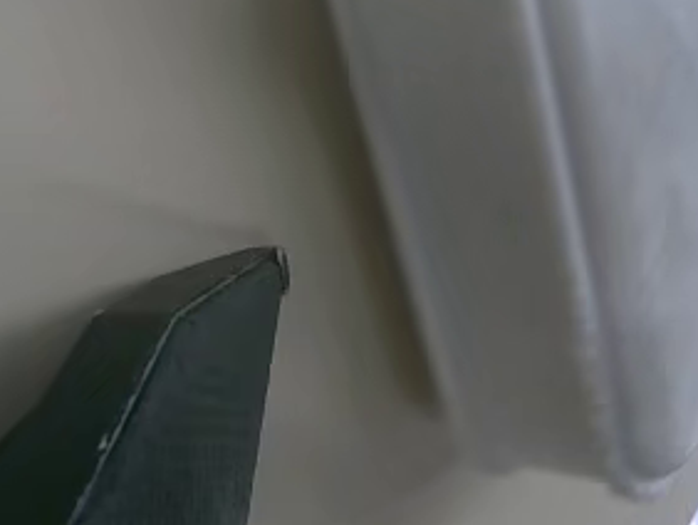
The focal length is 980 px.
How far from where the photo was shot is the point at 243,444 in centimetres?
8.8

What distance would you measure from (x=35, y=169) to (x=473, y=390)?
2.22 inches

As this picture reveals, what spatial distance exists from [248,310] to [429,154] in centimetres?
2.9

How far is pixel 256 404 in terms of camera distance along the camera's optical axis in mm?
90

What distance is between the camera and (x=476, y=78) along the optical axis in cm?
9.4

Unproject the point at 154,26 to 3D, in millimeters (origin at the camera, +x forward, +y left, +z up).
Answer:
(96, 18, 23)

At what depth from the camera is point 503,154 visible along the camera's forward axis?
0.096m

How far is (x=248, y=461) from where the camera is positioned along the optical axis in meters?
0.090

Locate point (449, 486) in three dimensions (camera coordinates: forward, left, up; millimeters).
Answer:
(136, -14, -31)

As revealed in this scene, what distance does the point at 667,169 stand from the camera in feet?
0.344

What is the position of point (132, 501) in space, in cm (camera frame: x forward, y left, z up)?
(6.8, 1.4, -1.6)

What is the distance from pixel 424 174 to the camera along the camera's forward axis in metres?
0.106

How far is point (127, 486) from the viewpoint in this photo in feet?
0.220

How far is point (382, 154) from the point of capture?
0.108 m

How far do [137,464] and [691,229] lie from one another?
0.074 metres
